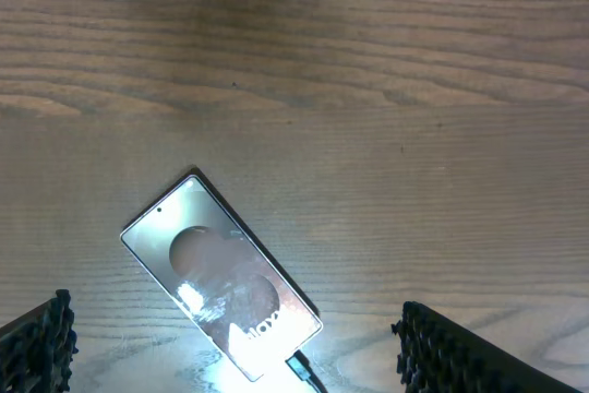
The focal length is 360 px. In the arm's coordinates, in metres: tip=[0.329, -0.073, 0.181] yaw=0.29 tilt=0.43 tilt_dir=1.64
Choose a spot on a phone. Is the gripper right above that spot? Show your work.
Phone: pixel (189, 240)
Where the gripper would land: (222, 231)
Error right in the picture ~ -0.025 m
Error up in the picture ~ -0.007 m
Picture right, in the arm's axes = (cos(yaw), sin(yaw)) = (cos(0.29), sin(0.29)) = (0.958, 0.286)
Picture up, in the arm's axes = (-sin(yaw), cos(yaw)) = (-0.286, 0.958)
Move = error right * picture right + error up * picture up = -0.025 * (0.958, 0.286) + (-0.007) * (-0.286, 0.958) = (-0.022, -0.014) m
Target = tip + move = (0.329, -0.073) + (-0.022, -0.014) = (0.307, -0.087) m
Distance to move = sqrt((-0.022)**2 + (-0.014)**2) = 0.026 m
Lined up (within 0.02 m)? 0.026 >= 0.02, so no
